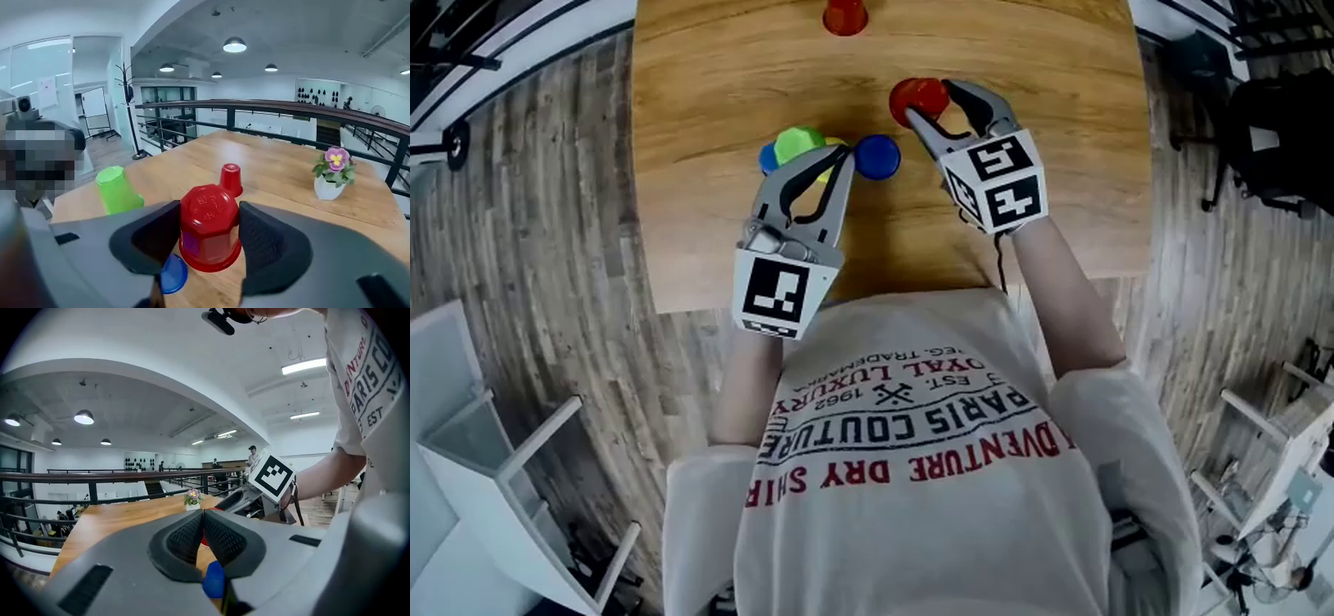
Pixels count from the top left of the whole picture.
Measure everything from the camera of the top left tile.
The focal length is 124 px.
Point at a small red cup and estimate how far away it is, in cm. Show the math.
Position in the image: (231, 181)
Endpoints: (220, 180), (241, 180)
Size in the image = 241 - 220 = 21 px
Physical size ≈ 5.3 cm
Depth = focal length × physical size / size in the image = 124 × 5.3 / 21 = 31.3 cm
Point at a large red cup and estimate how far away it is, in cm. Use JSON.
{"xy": [208, 227], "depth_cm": 7.7}
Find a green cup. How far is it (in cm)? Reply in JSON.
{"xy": [118, 190], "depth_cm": 15.4}
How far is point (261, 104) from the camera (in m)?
0.80
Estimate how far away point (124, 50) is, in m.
1.64
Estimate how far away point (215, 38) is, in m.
3.50
